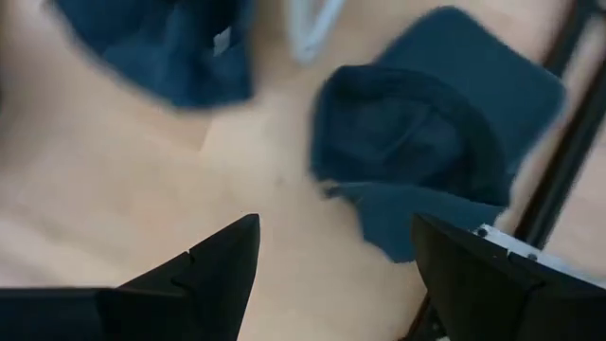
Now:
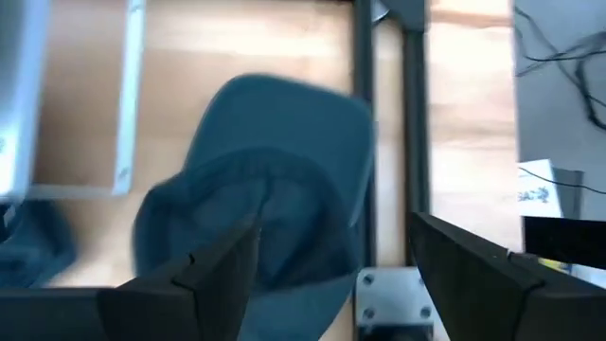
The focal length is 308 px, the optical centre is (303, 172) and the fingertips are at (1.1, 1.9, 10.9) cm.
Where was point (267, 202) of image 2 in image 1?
[422, 127]
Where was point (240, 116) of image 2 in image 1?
[434, 43]
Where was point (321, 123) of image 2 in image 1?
[506, 80]
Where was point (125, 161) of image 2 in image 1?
[314, 40]
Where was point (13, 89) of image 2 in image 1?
out of view
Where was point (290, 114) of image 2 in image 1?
[479, 60]
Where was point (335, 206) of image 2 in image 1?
[490, 155]
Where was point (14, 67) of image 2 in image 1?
out of view
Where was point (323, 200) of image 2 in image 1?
[471, 147]
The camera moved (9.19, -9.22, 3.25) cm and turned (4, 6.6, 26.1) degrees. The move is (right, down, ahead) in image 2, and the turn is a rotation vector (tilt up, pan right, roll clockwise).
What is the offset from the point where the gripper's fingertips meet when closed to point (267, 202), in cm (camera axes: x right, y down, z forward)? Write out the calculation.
Same point in image 1: (422, 127)
Lens distortion: small
Without the rotation = (422, 127) rotated by (-4, -6.6, -26.1) degrees = (357, 111)
Shift in y = 111 − 202 = -91 px
Pixels from centre = 111 − 172 = -61 px
Depth = (focal length × move down − pixels from centre × move ahead) ÷ shift = (308 × (-9.22) − (-61) × 3.25) ÷ (-91) = (-2839.76 − (-198.25)) ÷ (-91) = -2641.51 ÷ (-91) = 29.0 cm
Right of the camera = (x − centre x) × depth ÷ focal length = (267 − 303) × 29.0 ÷ 308 = -3.4 cm
Down from the camera = (y − centre y) × depth ÷ focal length = (202 − 172) × 29.0 ÷ 308 = 2.8 cm
From the fingertips = (right, down, depth) − fingertips = (-3.4, 2.8, 29.0) − (1.1, 1.9, 10.9) = (-4.5, 0.9, 18.1) cm
Between the fingers? no
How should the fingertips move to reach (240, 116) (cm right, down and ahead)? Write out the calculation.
Same point in image 1: (434, 43)
Lens distortion: small
Without the rotation = (434, 43) rotated by (-4, -6.6, -26.1) degrees = (332, 37)
Shift in x = 332 − 240 = 92 px
Pixels from centre = 332 − 303 = 29 px
Depth = (focal length × move right − pixels from centre × move ahead) ÷ shift = (308 × 9.19 − 29 × 3.25) ÷ 92 = (2830.52 − 94.25) ÷ 92 = 2736.27 ÷ 92 = 29.7 cm
Right of the camera = (x − centre x) × depth ÷ focal length = (240 − 303) × 29.7 ÷ 308 = -6.1 cm
Down from the camera = (y − centre y) × depth ÷ focal length = (116 − 172) × 29.7 ÷ 308 = -5.4 cm
From the fingertips = (right, down, depth) − fingertips = (-6.1, -5.4, 29.7) − (1.1, 1.9, 10.9) = (-7.2, -7.3, 18.8) cm
Between the fingers? no
